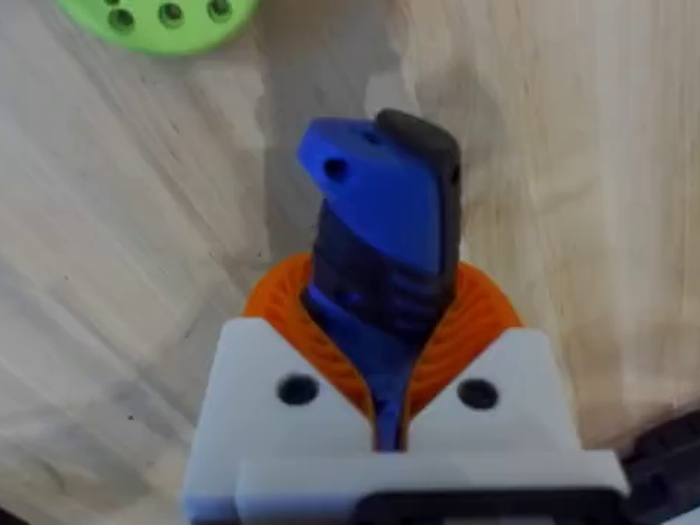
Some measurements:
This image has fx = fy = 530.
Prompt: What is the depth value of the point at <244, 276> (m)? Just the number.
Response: 0.321

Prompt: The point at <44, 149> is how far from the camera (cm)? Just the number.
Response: 25.9

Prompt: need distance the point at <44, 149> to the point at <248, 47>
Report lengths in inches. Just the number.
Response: 4.3

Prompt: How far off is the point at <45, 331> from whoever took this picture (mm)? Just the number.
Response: 315

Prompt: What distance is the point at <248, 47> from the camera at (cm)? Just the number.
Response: 25.1

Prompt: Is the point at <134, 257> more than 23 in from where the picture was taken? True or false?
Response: False

